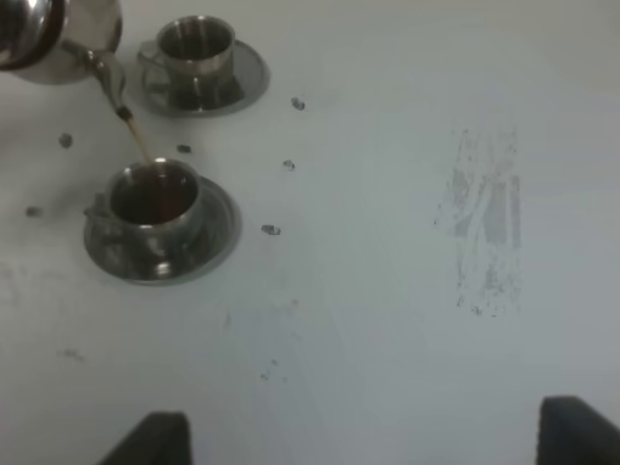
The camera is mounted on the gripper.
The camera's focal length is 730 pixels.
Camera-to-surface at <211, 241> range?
466 millimeters
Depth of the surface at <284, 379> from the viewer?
406 millimeters
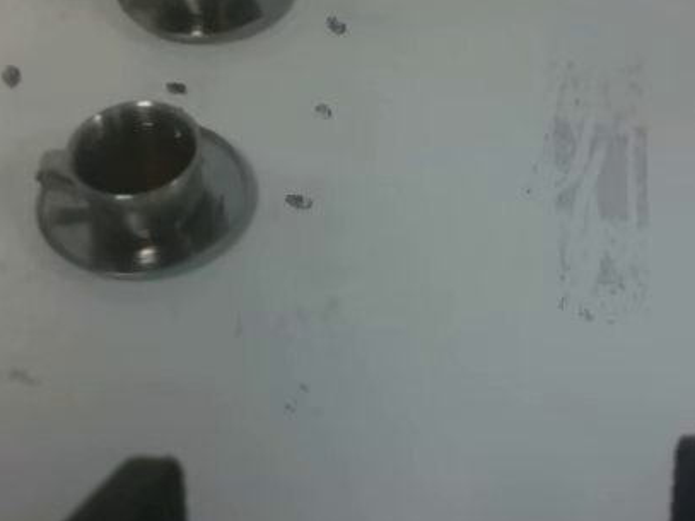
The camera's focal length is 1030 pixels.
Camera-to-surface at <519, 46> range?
547 millimeters
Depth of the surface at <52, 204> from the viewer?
470 millimeters
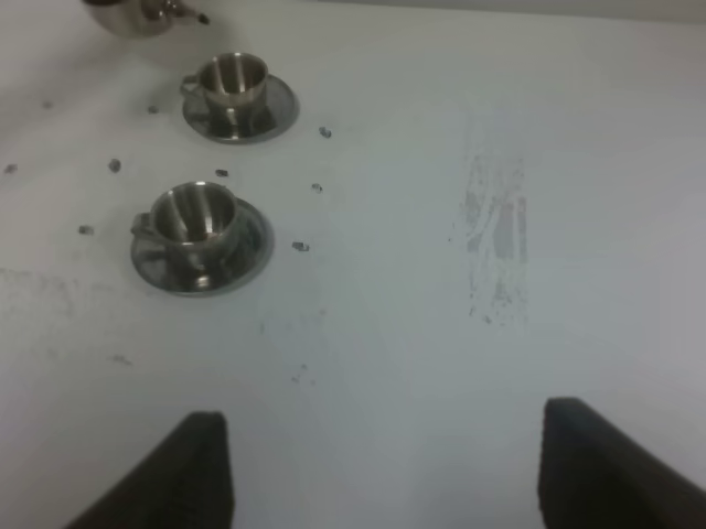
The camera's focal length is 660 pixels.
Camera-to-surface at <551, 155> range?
541 millimeters
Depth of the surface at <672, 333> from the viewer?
429 millimeters
